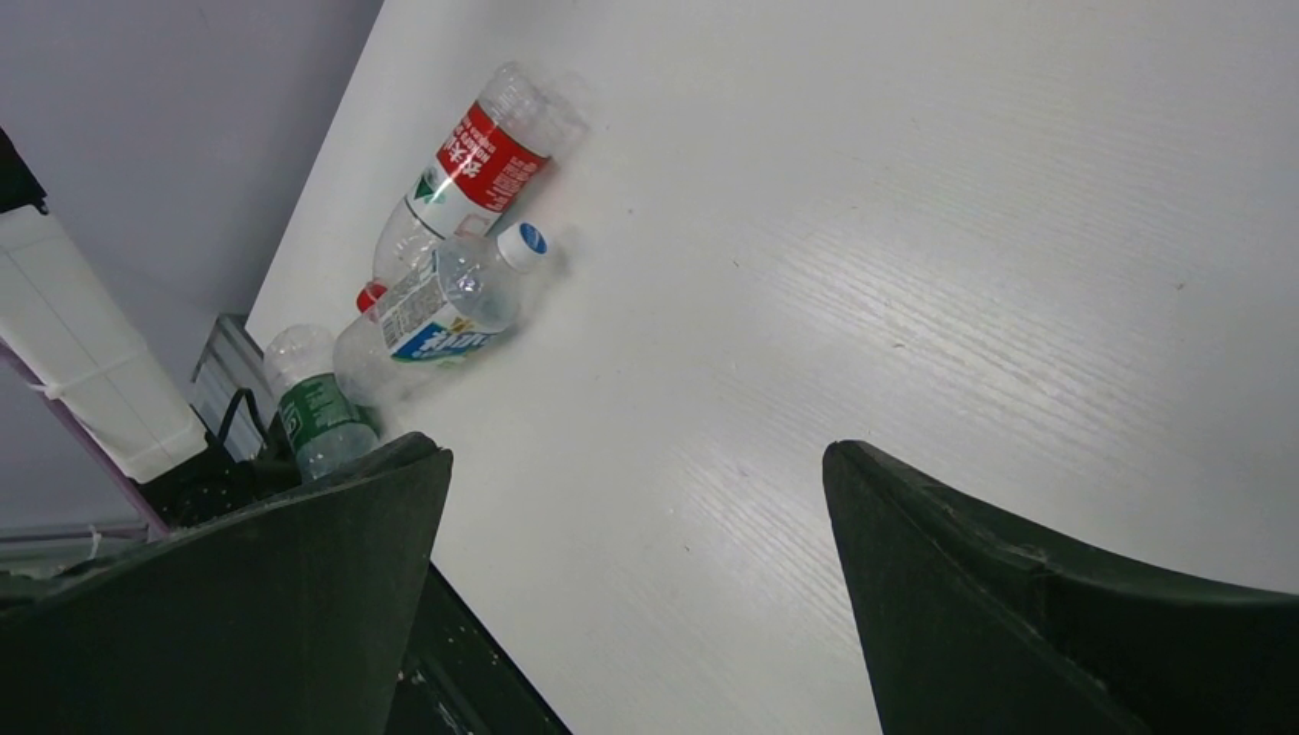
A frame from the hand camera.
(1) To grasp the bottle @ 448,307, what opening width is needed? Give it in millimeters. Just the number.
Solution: 69
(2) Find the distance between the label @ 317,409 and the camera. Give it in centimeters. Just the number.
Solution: 52.0
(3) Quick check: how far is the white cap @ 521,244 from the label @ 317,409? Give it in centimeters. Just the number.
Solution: 22.8
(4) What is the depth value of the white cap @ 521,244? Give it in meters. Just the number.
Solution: 0.434
